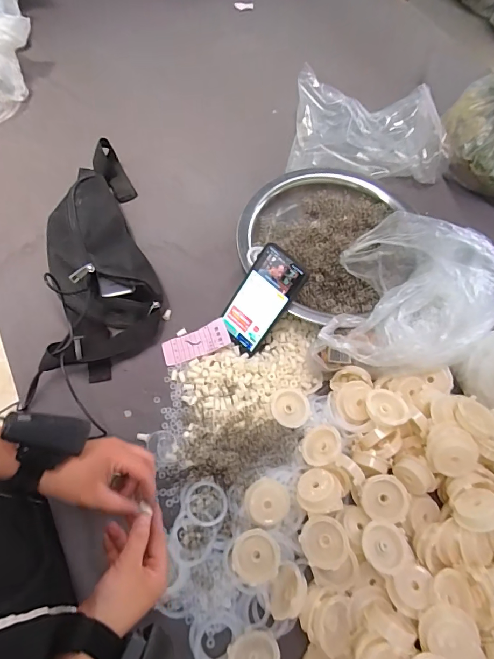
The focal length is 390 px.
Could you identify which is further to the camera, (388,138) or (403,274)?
(388,138)

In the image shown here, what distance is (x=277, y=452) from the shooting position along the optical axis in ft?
1.698

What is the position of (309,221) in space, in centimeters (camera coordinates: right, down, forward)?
(11.3, -19.5, 70.9)

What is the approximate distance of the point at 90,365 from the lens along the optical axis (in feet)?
1.928

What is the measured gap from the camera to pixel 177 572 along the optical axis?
1.539 ft

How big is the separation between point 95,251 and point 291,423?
38.1cm

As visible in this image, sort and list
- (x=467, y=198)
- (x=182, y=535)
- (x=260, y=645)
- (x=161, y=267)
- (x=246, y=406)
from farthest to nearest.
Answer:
(x=467, y=198) > (x=161, y=267) > (x=246, y=406) > (x=182, y=535) > (x=260, y=645)

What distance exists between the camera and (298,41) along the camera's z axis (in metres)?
1.132

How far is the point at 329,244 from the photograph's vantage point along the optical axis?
65.6 cm

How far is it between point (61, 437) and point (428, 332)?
0.479 m

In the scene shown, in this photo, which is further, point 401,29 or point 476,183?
point 401,29

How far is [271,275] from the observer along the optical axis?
559 millimetres

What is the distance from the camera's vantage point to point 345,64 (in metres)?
1.179

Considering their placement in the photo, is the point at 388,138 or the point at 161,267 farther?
the point at 388,138

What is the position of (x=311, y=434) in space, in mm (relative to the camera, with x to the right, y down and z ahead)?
(84, 137, 512)

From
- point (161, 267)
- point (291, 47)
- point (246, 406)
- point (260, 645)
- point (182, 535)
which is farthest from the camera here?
point (291, 47)

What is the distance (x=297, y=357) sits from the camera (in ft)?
1.921

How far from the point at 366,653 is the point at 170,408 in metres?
0.351

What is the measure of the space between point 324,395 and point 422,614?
10.46 inches

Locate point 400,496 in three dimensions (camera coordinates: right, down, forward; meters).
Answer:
(0.184, 0.201, 0.474)

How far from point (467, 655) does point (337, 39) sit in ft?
4.575

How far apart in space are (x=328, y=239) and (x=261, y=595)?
520 millimetres

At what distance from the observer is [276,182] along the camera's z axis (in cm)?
68.6
